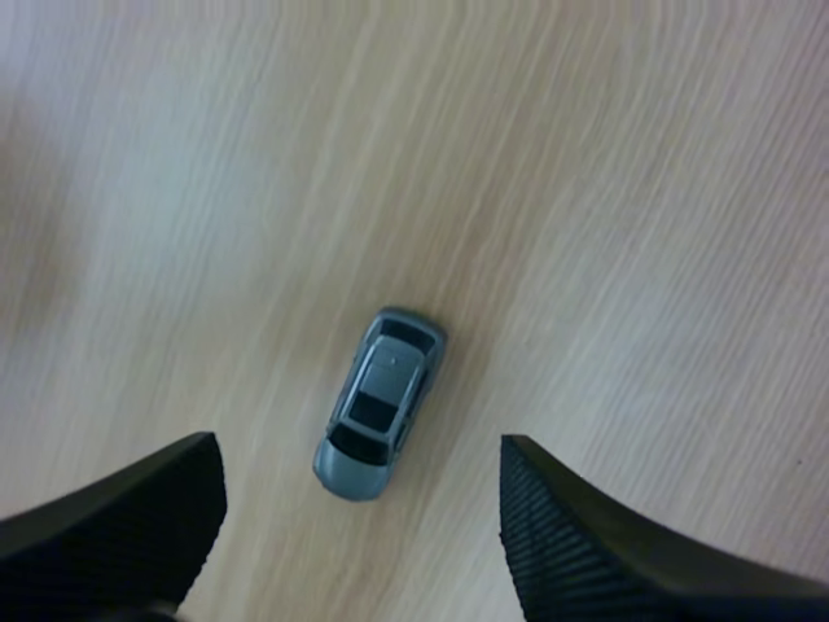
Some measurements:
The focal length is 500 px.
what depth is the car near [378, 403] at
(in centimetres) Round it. About 16 centimetres
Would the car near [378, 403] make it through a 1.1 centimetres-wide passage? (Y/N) N
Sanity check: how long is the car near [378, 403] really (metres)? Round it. About 0.07 metres
